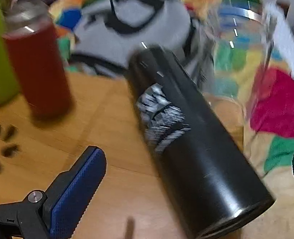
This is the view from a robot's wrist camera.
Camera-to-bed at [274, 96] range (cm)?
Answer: Roughly 36.3 cm.
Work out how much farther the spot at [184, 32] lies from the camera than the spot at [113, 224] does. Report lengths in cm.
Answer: Roughly 24.1 cm.
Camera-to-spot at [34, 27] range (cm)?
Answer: Roughly 17.5 cm.
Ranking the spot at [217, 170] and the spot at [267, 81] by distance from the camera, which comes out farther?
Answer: The spot at [267, 81].
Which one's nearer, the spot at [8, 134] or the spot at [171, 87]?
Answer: The spot at [171, 87].
